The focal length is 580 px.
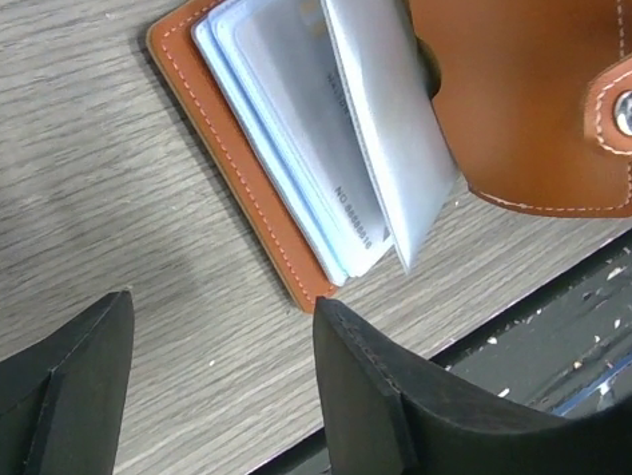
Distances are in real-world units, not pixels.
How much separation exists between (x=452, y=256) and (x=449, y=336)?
0.03 m

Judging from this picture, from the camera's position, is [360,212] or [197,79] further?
[360,212]

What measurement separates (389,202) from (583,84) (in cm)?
5.8

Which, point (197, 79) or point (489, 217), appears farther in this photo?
point (489, 217)

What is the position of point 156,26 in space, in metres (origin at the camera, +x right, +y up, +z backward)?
(-0.042, 0.056, -0.147)

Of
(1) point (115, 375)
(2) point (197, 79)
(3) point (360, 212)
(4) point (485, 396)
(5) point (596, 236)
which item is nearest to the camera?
(4) point (485, 396)

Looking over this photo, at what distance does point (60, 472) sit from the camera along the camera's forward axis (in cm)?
8.2

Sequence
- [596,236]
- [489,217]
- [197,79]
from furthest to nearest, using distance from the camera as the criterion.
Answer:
[596,236] > [489,217] > [197,79]

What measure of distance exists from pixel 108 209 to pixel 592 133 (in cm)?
11.9

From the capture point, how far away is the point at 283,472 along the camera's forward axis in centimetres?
21.1

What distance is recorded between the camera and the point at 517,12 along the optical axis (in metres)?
0.16

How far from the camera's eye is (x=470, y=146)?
0.636 ft

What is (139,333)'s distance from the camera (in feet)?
0.55

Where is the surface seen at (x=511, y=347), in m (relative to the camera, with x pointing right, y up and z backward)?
(0.086, -0.049, -0.273)

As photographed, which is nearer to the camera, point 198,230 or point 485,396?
point 485,396

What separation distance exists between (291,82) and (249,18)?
22 mm

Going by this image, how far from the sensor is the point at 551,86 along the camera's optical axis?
0.17 metres

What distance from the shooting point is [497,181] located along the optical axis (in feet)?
0.63

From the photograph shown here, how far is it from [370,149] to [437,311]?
10.5cm

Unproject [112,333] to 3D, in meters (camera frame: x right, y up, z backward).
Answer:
(-0.044, -0.021, -0.119)

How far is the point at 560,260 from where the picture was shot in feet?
0.93

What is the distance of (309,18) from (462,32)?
0.04m

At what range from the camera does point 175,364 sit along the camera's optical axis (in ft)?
0.58
